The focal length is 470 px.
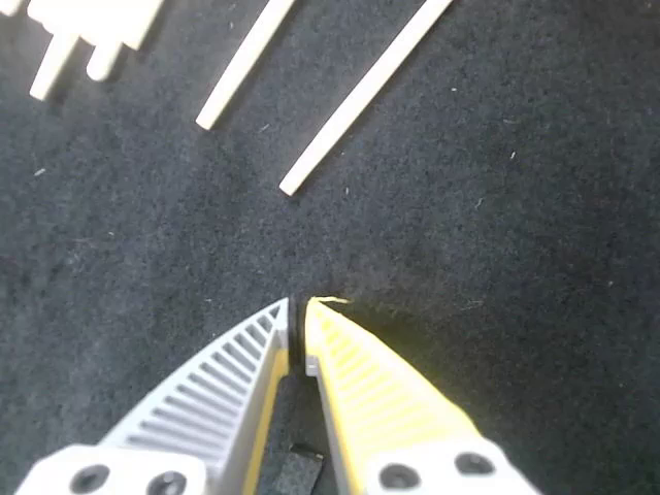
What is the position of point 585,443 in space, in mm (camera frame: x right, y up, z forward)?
(76, -58, 134)

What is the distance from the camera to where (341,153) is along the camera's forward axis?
13.9 cm

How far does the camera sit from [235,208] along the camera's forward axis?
0.138 m

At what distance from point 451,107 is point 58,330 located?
13.2 centimetres

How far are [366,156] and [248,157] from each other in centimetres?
3.5

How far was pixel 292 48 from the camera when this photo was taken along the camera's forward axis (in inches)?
5.57

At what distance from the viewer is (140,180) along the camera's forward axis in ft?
0.453

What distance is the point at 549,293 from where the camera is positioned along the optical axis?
0.450 feet

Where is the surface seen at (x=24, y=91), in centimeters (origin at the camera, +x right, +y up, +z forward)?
(-8.8, 4.5, 14.0)

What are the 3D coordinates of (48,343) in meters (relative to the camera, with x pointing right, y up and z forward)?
(-0.077, -0.029, 0.134)

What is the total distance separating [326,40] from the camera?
14.2 centimetres

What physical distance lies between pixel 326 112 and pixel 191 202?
48 mm

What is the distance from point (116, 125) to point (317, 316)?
3.23 inches

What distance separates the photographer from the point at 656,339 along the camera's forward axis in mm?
137

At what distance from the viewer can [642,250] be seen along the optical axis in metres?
0.138

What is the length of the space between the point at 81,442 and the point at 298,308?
71mm

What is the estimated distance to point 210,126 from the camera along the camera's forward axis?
0.138 m

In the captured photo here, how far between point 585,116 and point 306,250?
0.303 feet
